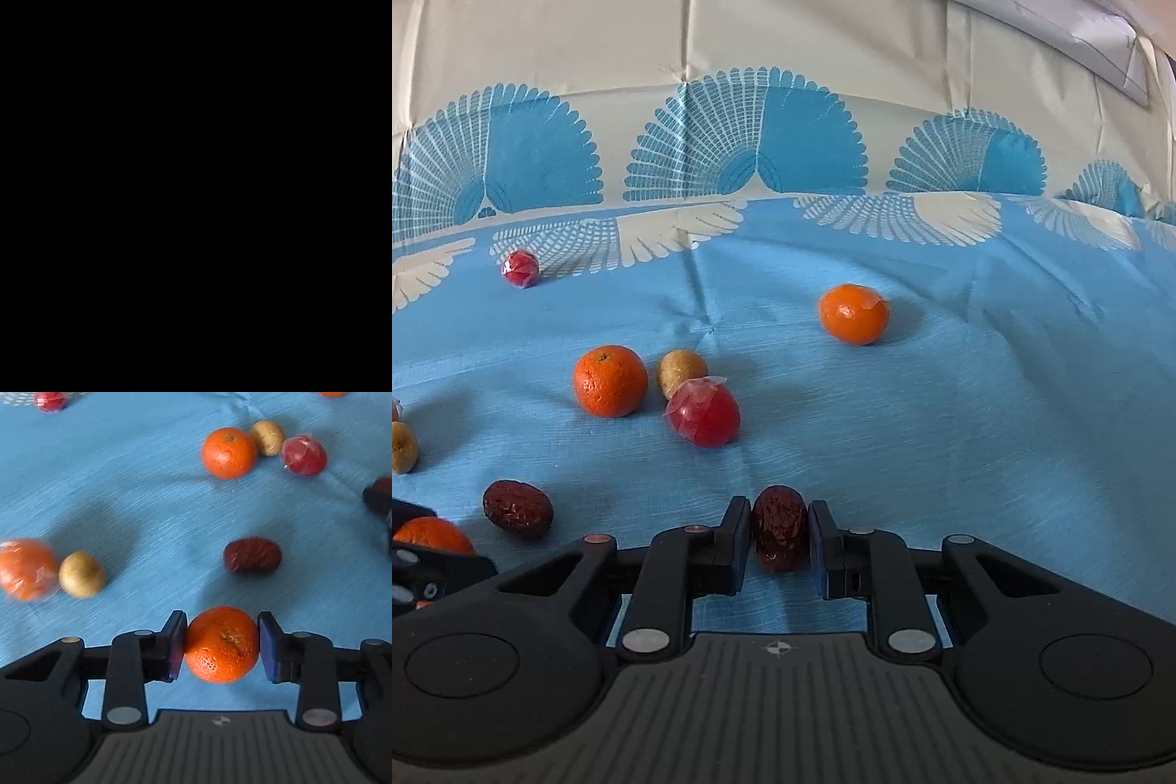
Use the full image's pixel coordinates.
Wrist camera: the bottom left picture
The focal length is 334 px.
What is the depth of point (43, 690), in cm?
6.3
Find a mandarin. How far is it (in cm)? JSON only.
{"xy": [221, 645], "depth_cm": 12.6}
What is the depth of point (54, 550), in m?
0.195
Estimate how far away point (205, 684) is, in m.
0.158
